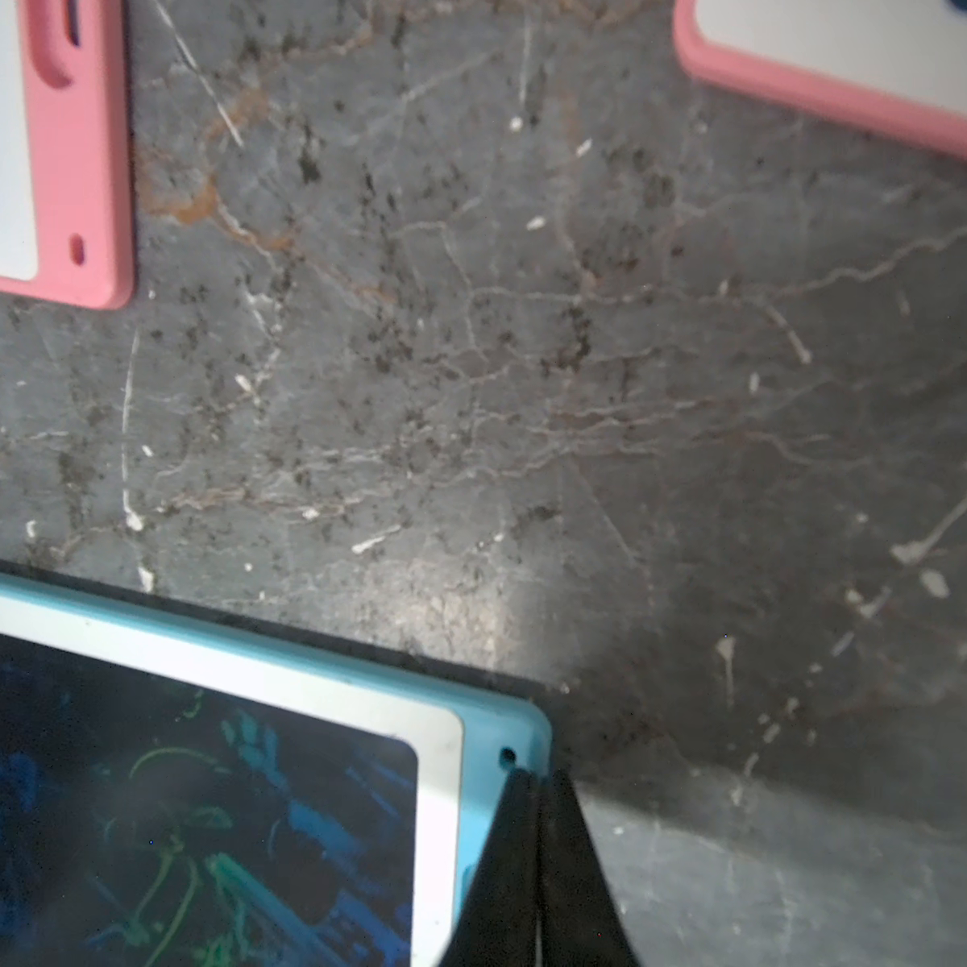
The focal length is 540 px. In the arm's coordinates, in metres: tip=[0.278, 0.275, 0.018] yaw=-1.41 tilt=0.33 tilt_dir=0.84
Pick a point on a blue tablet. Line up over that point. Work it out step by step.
Blue tablet: pixel (442, 803)
Where the gripper would land: (564, 764)
Offset right in the picture ≈ -0.024 m
Offset up in the picture ≈ -0.009 m
Picture right, in the arm's axes = (cos(yaw), sin(yaw)) = (cos(-1.41), sin(-1.41)) = (0.160, -0.987)
Picture up, in the arm's axes = (-sin(yaw), cos(yaw)) = (0.987, 0.160)
Move = offset right × picture right + offset up × picture up = -0.024 × (0.160, -0.987) + (-0.009) × (0.987, 0.160) = (-0.013, 0.022) m
Goal = tip + move = (0.278, 0.275) + (-0.013, 0.022) = (0.265, 0.297) m
Distance to move = √((-0.013)² + 0.022²) = 0.026 m
Lined up to begin with (within 0.02 m)? 0.026 ≥ 0.02, so no
